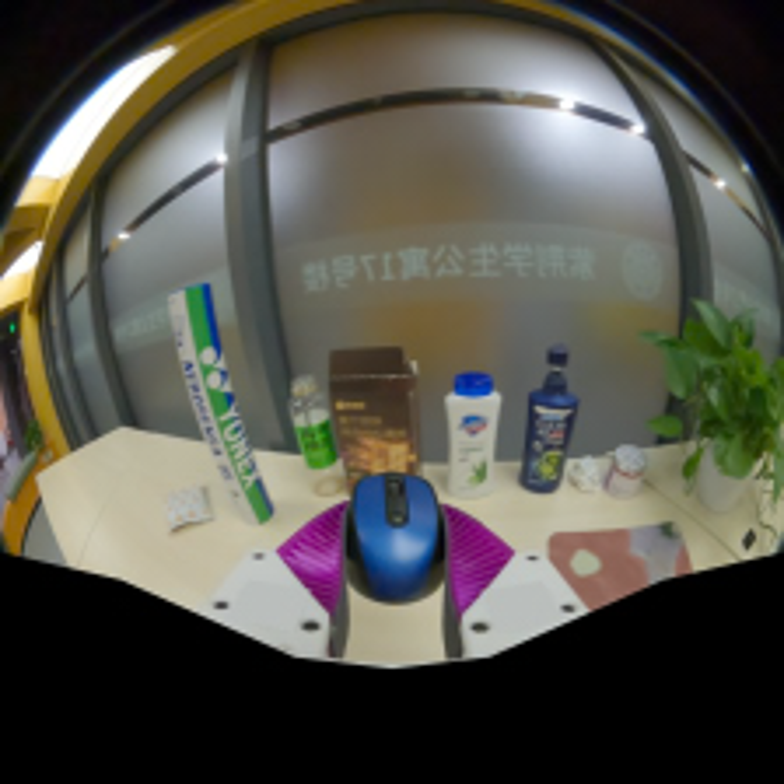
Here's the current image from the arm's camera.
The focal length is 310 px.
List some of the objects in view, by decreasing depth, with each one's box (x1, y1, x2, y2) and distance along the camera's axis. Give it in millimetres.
green labeled plastic bottle: [290, 374, 346, 497], 462 mm
small white packet: [164, 486, 214, 532], 453 mm
brown box: [329, 346, 420, 490], 437 mm
white bottle with blue cap: [444, 371, 500, 497], 413 mm
dark blue pump bottle: [518, 343, 581, 494], 395 mm
small white jar: [606, 444, 648, 497], 369 mm
shuttlecock tube: [168, 284, 273, 522], 326 mm

